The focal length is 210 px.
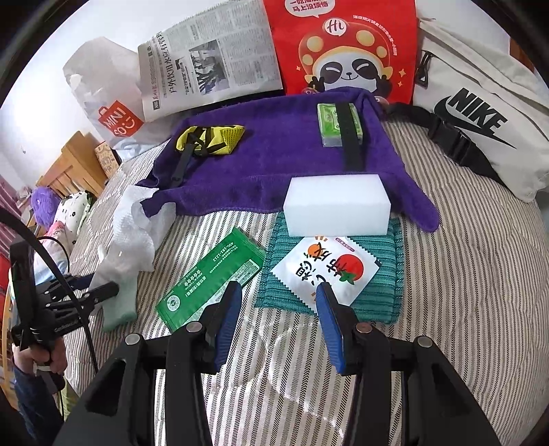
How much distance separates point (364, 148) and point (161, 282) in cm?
29.0

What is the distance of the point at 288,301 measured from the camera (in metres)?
0.15

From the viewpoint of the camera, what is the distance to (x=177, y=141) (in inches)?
11.56

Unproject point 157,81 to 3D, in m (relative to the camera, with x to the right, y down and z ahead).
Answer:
(-0.235, -0.292, 0.277)

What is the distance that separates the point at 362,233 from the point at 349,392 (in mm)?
127

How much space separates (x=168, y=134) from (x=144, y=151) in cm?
7.6

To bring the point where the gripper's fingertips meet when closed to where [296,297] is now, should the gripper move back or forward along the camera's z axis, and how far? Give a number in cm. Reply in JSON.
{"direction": "forward", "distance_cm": 2.5}

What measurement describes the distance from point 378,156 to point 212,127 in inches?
10.37

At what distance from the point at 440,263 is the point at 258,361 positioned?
184 millimetres

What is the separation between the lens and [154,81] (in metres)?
0.27

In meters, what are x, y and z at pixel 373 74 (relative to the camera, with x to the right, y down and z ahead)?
(0.150, -0.251, 0.240)

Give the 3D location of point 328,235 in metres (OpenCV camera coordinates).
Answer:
(0.039, 0.002, 0.166)

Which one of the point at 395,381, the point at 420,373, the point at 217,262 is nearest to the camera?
the point at 420,373

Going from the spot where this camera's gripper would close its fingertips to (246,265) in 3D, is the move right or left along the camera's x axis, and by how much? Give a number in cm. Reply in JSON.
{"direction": "left", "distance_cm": 3.1}

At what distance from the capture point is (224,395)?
13.4 centimetres

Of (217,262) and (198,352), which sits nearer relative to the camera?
(198,352)

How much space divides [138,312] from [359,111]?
1.301ft

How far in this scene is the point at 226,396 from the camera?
13.3cm

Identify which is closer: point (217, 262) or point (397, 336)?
point (397, 336)

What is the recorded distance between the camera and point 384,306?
0.453 feet

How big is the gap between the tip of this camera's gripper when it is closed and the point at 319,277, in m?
0.04

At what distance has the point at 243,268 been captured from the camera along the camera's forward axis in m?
0.19

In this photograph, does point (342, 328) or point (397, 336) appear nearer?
point (342, 328)

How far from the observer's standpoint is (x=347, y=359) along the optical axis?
0.211 feet

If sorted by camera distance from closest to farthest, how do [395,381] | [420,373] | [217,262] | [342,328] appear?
[420,373] → [342,328] → [395,381] → [217,262]

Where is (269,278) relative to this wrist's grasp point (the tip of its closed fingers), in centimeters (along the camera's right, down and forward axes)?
(-0.9, 0.0, 3.8)

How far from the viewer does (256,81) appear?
0.30m
